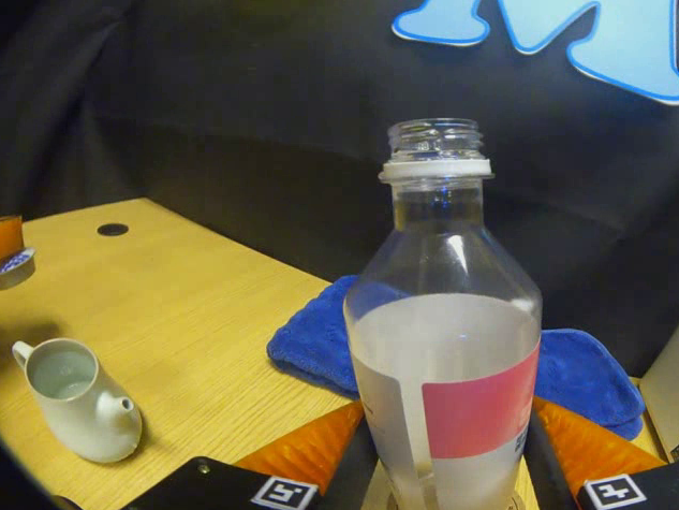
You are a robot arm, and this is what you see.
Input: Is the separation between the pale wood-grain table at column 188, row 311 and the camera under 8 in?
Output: No
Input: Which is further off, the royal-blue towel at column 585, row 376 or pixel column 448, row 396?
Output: The royal-blue towel at column 585, row 376
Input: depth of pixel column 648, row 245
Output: 10.2 in
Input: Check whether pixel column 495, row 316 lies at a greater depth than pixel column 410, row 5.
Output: No
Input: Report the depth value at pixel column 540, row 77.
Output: 10.4 in
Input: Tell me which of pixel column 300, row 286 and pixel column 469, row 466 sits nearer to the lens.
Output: Pixel column 469, row 466
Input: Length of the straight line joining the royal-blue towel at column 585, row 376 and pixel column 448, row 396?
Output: 10.6 in
